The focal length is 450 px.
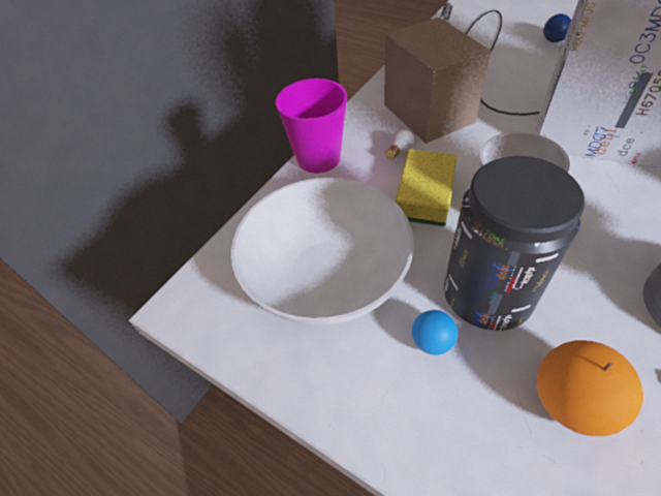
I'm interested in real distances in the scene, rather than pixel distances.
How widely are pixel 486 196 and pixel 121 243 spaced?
2.424ft

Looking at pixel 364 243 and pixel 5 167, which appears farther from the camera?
pixel 5 167

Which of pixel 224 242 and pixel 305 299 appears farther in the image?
pixel 224 242

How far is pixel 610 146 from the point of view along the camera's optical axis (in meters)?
0.51

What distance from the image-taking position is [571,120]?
0.50m

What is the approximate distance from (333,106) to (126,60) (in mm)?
398

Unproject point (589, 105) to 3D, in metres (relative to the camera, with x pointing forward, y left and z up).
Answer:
(0.479, -0.278, 0.152)

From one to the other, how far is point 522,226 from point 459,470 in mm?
186

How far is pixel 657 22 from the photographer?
40.2 centimetres

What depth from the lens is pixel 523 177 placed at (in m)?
0.32

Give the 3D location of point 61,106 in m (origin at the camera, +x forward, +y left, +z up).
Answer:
(0.656, 0.395, 0.207)

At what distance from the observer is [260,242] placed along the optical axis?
45.4cm

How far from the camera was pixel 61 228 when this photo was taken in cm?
73.2

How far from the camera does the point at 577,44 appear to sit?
0.44 m

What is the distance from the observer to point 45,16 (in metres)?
0.59

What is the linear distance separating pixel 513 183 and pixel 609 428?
180 millimetres

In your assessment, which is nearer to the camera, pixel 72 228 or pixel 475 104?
pixel 475 104

